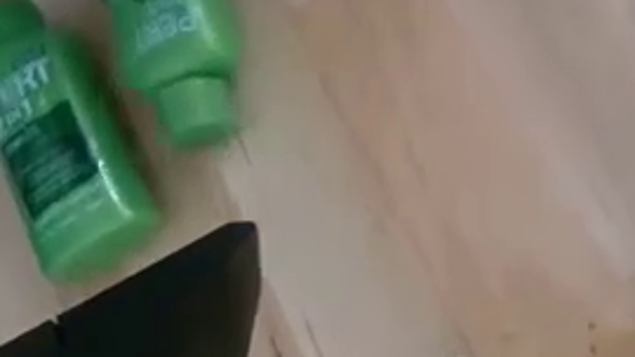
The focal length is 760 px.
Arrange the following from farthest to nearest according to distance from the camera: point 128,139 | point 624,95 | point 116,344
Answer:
point 128,139
point 624,95
point 116,344

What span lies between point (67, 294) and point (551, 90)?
6.76 inches

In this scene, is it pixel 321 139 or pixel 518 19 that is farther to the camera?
pixel 321 139

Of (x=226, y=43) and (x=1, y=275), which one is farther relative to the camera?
(x=1, y=275)

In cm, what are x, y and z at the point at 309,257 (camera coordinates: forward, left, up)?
(23.5, 0.2, -2.3)

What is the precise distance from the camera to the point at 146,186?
0.263 meters

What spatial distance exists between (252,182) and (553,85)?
0.098 metres

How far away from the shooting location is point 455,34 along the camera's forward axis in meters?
0.224

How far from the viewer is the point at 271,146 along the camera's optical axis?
0.245 meters

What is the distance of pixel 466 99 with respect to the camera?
8.65 inches

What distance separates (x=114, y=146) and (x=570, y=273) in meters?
0.143

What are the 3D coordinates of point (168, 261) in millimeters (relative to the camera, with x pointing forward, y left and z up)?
(95, 17, -10)

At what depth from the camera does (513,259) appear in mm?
209

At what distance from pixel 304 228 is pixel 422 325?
47mm

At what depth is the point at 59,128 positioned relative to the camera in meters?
0.249

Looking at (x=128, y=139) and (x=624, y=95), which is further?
(x=128, y=139)

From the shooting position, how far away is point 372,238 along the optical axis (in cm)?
22.7

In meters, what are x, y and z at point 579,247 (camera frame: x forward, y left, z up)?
(0.201, -0.071, -0.019)

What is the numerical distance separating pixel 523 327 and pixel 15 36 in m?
0.185

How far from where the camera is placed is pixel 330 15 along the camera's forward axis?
0.795 ft

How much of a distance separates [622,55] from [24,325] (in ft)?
0.697

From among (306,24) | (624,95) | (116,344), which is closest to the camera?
(116,344)

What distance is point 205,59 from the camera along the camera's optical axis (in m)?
0.234
